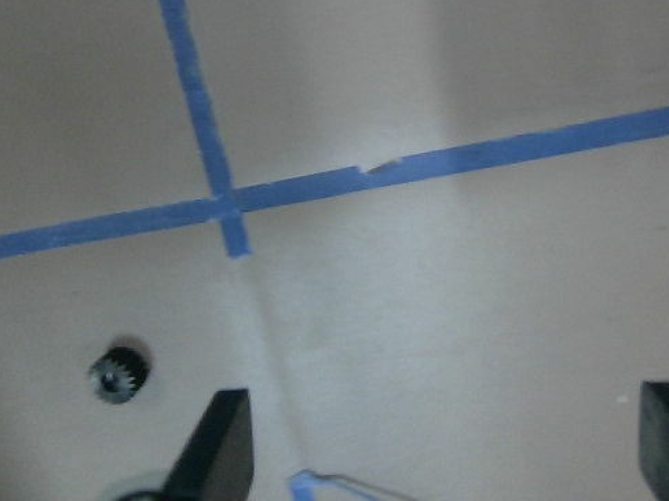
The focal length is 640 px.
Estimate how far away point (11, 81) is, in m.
0.25
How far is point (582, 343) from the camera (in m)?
0.25
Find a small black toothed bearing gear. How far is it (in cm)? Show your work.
Pixel: (117, 376)
Opposite edges: (97, 396), (139, 354)
Span in pixels = sqrt((139 - 97)^2 + (396 - 354)^2) = 59 px
Real span: about 2.7 cm
Distance from the camera = focal length * real span / span in pixels = 640 * 2.7 / 59 = 29.3 cm
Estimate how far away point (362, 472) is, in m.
0.28
